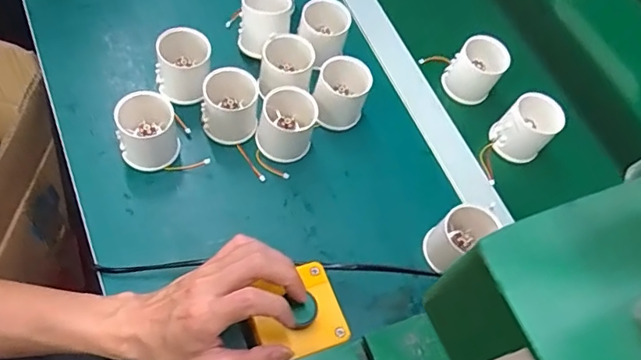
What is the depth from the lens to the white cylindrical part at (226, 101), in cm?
50.3
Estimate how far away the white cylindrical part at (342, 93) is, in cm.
52.7
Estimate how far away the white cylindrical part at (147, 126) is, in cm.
47.7
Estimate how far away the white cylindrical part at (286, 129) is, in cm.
50.3
